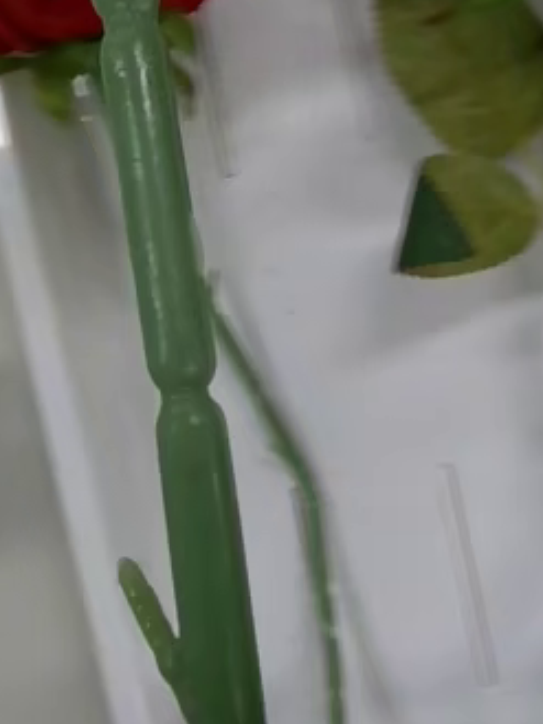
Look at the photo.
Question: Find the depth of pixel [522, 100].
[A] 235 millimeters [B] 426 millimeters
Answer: A

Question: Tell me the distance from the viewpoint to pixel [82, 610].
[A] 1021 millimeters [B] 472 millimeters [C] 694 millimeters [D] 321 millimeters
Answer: D

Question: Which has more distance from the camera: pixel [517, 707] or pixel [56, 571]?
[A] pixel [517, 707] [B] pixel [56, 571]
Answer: B

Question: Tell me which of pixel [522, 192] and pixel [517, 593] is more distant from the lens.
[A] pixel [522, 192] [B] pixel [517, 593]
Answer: B

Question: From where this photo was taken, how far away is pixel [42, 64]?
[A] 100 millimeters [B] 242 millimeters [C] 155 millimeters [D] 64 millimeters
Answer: B

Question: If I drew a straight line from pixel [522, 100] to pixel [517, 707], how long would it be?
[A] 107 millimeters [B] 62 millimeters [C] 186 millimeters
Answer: C

